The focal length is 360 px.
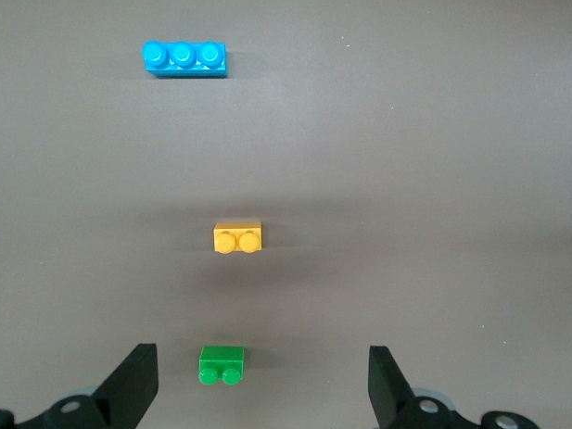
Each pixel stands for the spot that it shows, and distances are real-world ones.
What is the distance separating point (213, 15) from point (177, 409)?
0.581 metres

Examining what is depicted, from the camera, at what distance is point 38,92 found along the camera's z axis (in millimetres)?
453

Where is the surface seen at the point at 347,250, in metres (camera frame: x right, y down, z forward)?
(0.091, 0.054, 0.535)

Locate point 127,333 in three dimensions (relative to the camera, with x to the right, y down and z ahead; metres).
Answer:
(-0.237, 0.177, 0.533)

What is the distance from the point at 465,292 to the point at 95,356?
581 mm

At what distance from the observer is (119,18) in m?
0.444

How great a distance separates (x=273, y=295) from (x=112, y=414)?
16.97 inches

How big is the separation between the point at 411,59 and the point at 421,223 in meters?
0.232

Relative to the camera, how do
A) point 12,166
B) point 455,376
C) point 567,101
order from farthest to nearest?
1. point 455,376
2. point 567,101
3. point 12,166

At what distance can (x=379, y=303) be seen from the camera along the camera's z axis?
558 millimetres

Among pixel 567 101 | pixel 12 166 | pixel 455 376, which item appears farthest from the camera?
pixel 455 376

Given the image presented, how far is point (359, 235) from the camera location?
1.745ft

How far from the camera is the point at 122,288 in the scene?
0.518 m

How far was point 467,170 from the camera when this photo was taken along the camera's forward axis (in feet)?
1.723

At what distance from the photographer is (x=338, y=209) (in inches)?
20.51

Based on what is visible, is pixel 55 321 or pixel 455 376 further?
pixel 455 376

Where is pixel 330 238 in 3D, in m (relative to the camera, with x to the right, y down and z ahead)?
(0.066, 0.036, 0.529)

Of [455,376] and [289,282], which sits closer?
[289,282]

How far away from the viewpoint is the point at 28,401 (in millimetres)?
542

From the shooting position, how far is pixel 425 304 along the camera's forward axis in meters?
0.565

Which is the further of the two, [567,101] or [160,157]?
[567,101]

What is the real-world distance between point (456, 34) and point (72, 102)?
20.28 inches

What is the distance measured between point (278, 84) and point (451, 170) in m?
0.277
